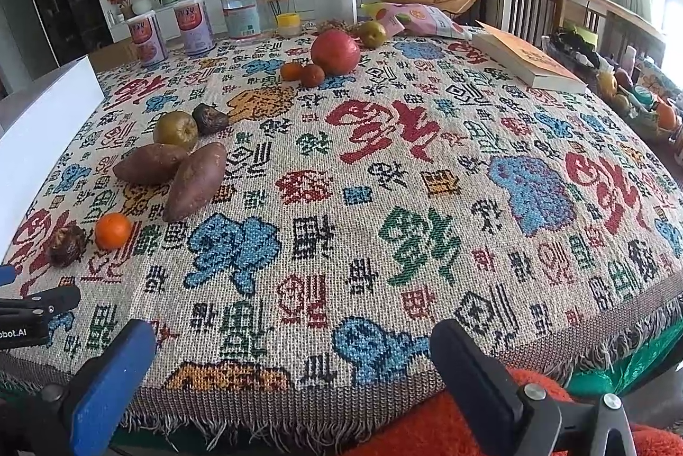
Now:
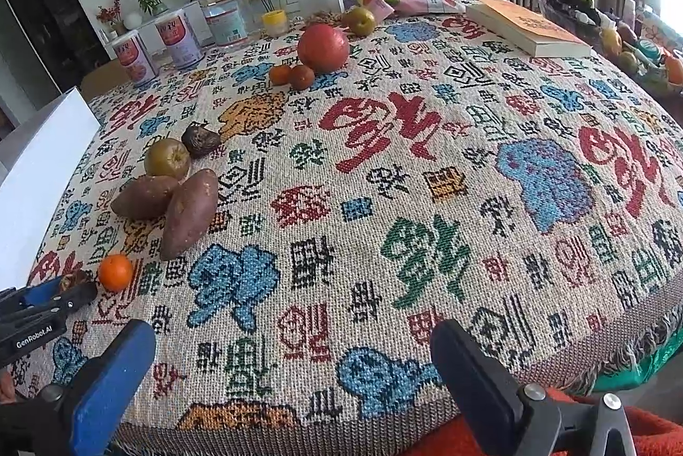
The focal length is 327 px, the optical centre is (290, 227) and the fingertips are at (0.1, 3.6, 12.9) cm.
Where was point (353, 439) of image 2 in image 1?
[345, 405]
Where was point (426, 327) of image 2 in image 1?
[418, 304]
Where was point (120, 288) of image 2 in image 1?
[115, 247]
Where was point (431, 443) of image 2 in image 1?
[423, 413]
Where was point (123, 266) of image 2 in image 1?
[122, 224]
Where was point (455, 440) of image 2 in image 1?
[447, 413]
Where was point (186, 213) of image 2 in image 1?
[194, 179]
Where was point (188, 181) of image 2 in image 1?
[196, 152]
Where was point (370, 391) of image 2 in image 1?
[364, 359]
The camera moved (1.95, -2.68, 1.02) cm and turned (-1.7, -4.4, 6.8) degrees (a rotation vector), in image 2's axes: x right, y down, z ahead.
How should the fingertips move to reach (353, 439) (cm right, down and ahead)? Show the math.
Match in image 1: (345, 405)
Lens distortion: too large to triangulate
Estimated depth ≈ 14.8 cm
Right of the camera ≈ 3.4 cm
Down from the camera ≈ 11.5 cm
From the fingertips = (right, down, depth) - fingertips = (3.4, 11.5, 14.8) - (0.1, 3.6, 12.9) = (3.3, 7.9, 1.9) cm
Between the fingers? no
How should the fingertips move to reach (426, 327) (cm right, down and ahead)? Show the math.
Match in image 1: (418, 304)
Lens distortion: too large to triangulate
Estimated depth ≈ 17.4 cm
Right of the camera ≈ 8.0 cm
Down from the camera ≈ 5.8 cm
From the fingertips = (right, down, depth) - fingertips = (8.0, 5.8, 17.4) - (0.1, 3.6, 12.9) = (7.9, 2.2, 4.5) cm
Between the fingers? no
